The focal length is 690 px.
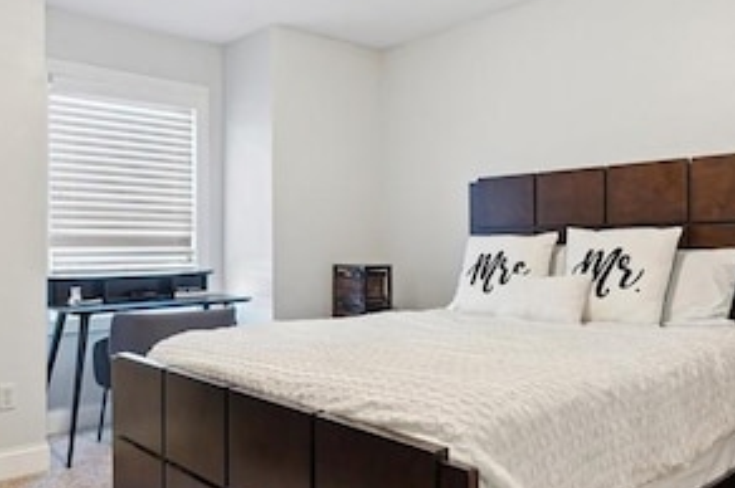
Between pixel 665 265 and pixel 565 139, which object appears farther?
pixel 565 139

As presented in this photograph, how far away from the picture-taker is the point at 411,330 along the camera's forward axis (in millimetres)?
2903

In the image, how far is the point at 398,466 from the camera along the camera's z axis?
1483 mm

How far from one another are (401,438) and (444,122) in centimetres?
329

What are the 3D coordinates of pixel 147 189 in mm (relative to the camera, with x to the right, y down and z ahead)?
(-1444, -353, 4500)

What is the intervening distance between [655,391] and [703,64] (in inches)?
76.2

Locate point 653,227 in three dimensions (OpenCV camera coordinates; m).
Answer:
(1.35, -0.08, 3.33)

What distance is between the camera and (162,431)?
91.4 inches

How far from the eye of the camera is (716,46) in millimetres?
3265

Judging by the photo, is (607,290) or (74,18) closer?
(607,290)

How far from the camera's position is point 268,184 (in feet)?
14.6

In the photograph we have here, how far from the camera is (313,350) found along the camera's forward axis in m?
2.30

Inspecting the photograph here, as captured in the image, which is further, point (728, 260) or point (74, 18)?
point (74, 18)

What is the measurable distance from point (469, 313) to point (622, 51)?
155 cm

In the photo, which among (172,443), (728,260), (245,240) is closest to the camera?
(172,443)

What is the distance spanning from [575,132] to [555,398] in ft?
7.89

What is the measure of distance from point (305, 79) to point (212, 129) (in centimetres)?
76

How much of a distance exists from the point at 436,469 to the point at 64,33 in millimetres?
3754

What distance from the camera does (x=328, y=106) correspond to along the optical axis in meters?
4.71

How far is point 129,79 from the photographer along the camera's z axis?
4371mm

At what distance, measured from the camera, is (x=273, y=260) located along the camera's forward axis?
4.41 metres

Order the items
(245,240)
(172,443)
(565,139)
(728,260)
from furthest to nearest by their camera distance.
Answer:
(245,240)
(565,139)
(728,260)
(172,443)

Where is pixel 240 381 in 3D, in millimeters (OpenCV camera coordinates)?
(-381, 408, 2047)
